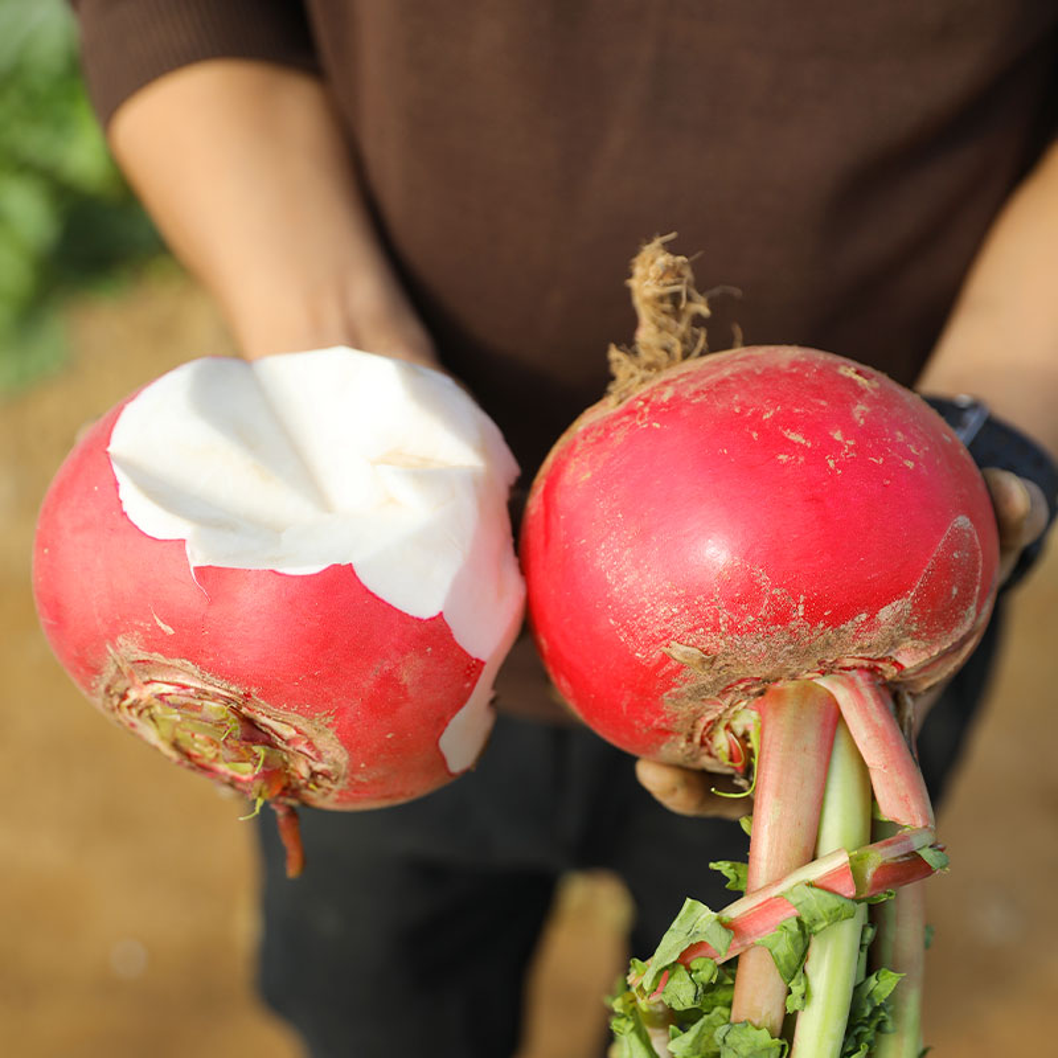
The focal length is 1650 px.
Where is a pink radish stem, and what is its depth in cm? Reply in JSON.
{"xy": [782, 823], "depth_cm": 45.3}
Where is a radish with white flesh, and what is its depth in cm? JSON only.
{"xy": [288, 575], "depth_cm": 46.4}
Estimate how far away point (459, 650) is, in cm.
48.3
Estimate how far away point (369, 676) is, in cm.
47.4
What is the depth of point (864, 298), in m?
0.595
